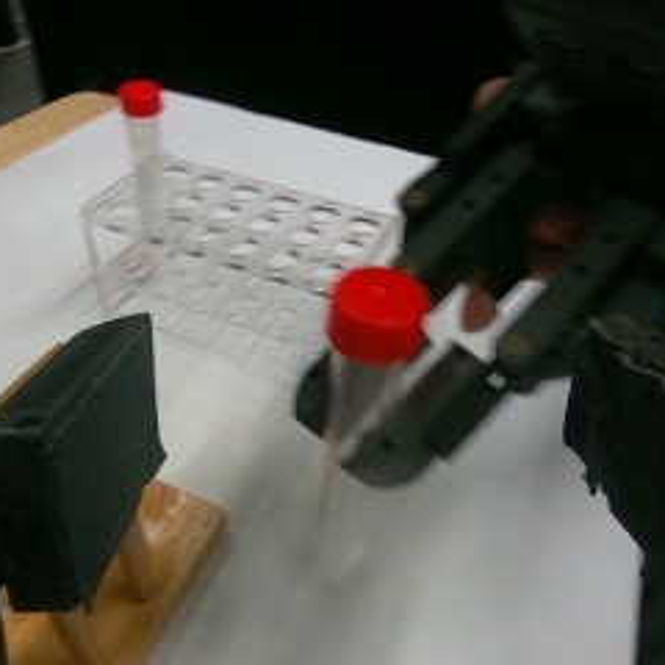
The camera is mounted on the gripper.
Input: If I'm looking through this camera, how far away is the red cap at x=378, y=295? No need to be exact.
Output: The camera is 0.13 m from the red cap at x=378, y=295.
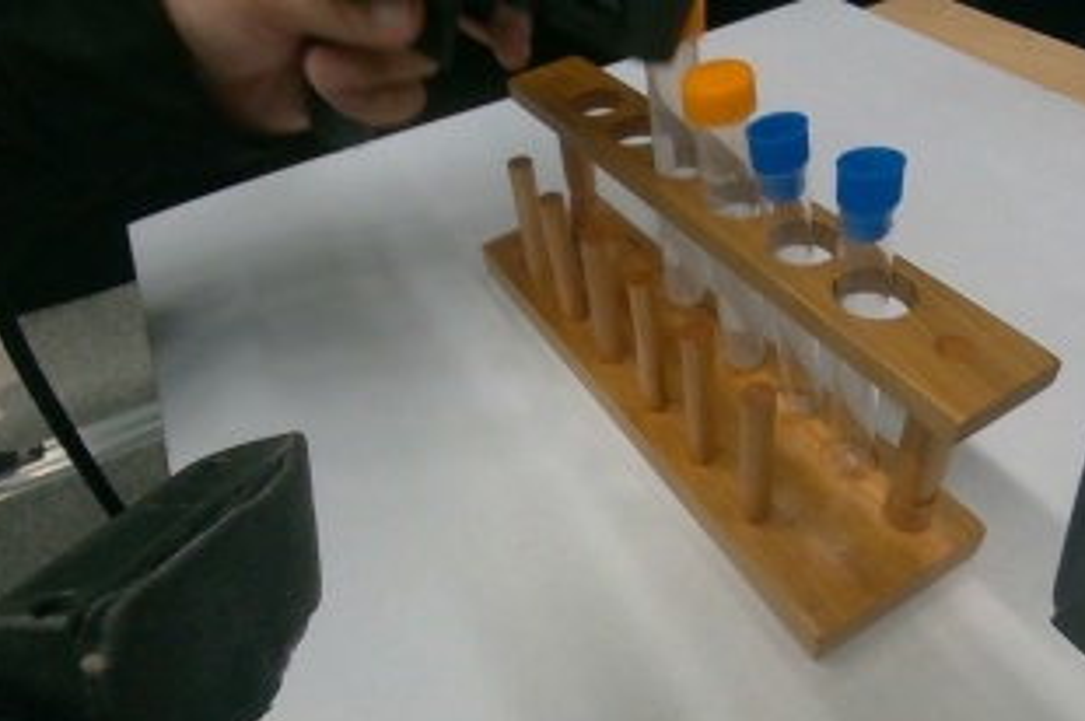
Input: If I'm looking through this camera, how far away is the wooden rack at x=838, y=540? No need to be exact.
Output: The camera is 0.24 m from the wooden rack at x=838, y=540.
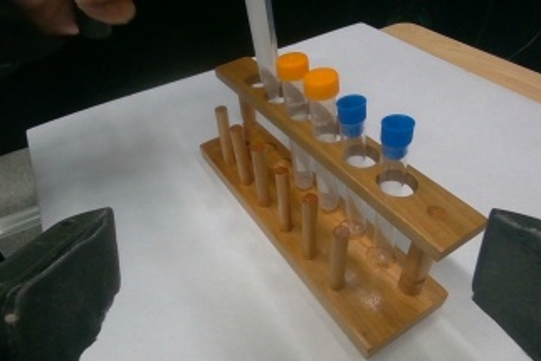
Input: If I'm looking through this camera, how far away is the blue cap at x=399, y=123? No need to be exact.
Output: The camera is 0.18 m from the blue cap at x=399, y=123.
